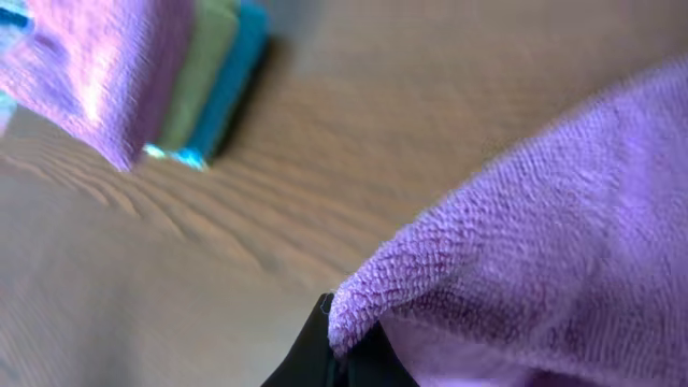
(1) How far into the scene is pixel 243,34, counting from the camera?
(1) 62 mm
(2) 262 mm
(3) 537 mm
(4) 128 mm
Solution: (2) 262 mm
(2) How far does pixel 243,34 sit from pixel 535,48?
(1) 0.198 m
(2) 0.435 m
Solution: (1) 0.198 m
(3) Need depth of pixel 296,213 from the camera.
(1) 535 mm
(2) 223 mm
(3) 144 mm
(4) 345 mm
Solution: (2) 223 mm
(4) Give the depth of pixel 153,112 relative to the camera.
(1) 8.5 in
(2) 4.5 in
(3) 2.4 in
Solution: (1) 8.5 in
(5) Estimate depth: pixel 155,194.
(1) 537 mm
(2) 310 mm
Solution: (2) 310 mm
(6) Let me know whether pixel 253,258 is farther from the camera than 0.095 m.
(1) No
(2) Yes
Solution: (2) Yes
